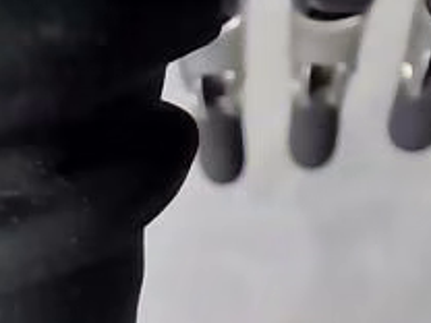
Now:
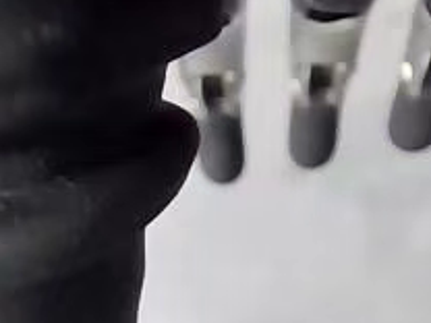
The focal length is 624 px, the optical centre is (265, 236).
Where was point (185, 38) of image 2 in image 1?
on the gripper
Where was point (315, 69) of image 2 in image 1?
on the gripper
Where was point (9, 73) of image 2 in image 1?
on the gripper
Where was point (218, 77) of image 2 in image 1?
on the gripper
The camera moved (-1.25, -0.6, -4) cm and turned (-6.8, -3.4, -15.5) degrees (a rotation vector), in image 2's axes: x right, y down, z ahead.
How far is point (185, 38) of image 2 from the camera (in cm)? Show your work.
In image 1: it moves with the camera, so can't triangulate
Depth ≈ 5.9 cm
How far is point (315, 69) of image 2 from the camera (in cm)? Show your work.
In image 1: it moves with the camera, so can't triangulate
Depth ≈ 15.9 cm
